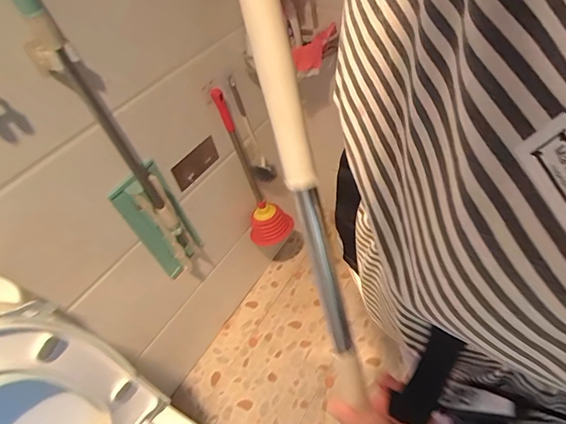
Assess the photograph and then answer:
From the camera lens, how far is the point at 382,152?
0.824ft

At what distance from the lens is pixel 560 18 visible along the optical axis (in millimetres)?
126

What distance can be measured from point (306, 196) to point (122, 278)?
0.810 metres

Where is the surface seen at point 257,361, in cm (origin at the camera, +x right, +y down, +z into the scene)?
(-8.2, 50.5, 136.2)

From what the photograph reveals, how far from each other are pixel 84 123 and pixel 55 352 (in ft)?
1.411

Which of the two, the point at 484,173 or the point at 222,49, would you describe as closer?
the point at 484,173

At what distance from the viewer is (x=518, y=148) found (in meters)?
0.146

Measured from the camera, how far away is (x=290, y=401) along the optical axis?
4.091 feet

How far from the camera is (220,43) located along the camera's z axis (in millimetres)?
1065

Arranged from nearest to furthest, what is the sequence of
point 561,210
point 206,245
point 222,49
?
point 561,210
point 222,49
point 206,245

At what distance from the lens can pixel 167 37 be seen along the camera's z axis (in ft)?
3.156

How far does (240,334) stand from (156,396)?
61.0 centimetres

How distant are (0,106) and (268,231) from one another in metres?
0.824

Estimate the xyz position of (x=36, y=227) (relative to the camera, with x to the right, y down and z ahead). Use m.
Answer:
(-0.480, 0.030, 0.849)

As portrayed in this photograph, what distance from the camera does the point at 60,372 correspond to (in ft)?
2.201

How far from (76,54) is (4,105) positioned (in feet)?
0.465

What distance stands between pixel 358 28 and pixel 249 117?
1.008 meters

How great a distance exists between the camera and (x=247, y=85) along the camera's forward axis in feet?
3.931

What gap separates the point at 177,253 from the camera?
1.112 metres

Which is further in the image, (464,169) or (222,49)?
(222,49)

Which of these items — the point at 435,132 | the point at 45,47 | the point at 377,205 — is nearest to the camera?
the point at 435,132

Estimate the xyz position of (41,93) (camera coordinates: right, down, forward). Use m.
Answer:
(-0.413, -0.205, 0.748)

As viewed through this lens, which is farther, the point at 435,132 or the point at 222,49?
the point at 222,49
